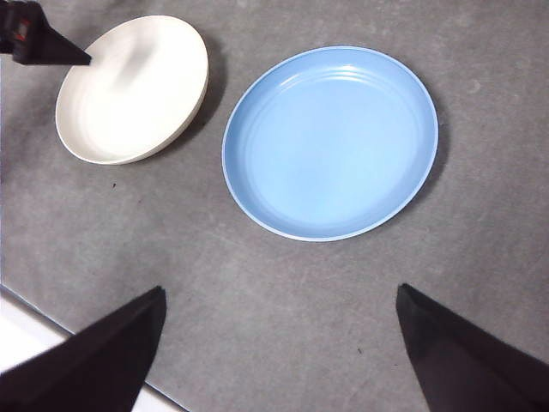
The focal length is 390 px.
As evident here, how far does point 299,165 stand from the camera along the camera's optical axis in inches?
14.85

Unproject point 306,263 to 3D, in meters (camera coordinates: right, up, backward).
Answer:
(0.023, -0.053, -0.347)

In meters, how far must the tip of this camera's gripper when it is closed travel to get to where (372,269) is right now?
0.222

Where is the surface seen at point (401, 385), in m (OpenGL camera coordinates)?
(0.091, -0.137, -0.294)

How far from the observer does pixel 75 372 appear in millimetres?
77

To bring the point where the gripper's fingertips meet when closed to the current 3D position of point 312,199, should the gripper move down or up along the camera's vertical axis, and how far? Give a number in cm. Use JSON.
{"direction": "up", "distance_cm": 3.5}

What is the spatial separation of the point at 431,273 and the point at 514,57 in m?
0.219

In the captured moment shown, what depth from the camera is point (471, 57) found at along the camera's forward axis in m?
0.374

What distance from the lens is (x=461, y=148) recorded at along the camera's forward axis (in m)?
0.346

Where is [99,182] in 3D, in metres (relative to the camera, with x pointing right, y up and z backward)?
(-0.209, 0.026, -0.446)

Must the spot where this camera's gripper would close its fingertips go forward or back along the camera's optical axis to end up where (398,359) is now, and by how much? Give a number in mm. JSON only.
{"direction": "forward", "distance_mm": 178}

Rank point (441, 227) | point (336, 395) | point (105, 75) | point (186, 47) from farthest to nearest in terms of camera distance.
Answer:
point (105, 75) > point (186, 47) > point (441, 227) > point (336, 395)

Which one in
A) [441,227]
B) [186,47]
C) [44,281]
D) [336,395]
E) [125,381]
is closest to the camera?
[125,381]

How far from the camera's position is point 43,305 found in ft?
1.337

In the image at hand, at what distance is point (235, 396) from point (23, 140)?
427 millimetres

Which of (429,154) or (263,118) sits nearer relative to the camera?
(429,154)

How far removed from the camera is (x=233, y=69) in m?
0.450

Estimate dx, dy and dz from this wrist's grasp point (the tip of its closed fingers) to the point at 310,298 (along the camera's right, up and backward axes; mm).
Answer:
(24, -51, -212)

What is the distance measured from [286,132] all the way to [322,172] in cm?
5.9

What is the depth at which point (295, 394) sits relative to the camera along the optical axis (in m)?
0.312

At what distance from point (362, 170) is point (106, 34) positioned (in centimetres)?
37.1

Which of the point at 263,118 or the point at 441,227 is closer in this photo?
the point at 441,227

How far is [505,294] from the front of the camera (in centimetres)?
29.6

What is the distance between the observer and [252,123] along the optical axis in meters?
0.400

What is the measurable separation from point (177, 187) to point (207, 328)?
0.495 ft

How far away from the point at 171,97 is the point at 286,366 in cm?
31.7
